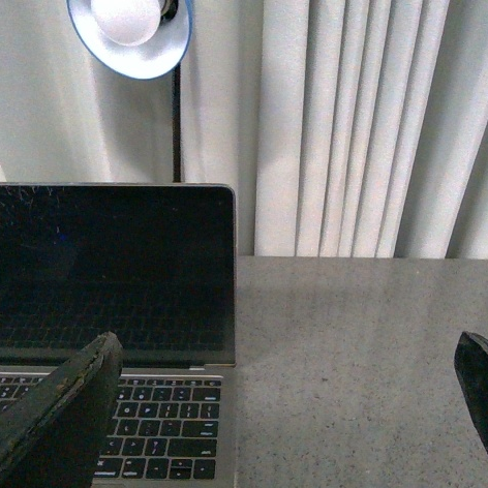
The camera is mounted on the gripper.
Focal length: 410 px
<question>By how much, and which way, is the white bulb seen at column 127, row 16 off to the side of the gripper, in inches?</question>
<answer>Looks like 4.4 in to the left.</answer>
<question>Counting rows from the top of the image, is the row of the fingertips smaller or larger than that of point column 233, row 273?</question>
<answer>The row number is larger for the fingertips.</answer>
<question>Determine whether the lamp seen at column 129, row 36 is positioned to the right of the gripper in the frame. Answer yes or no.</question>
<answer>no</answer>
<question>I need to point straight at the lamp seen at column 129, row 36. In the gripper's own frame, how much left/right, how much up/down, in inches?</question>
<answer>The gripper should go 4.4 in to the left and 2.2 in up.</answer>
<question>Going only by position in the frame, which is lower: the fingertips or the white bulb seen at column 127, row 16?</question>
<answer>The fingertips are lower in the frame.</answer>
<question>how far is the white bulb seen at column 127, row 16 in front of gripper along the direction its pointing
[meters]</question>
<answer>Still 0.329 m.</answer>
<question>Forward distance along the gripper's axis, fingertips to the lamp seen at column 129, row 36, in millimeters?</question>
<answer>330 mm or so.</answer>
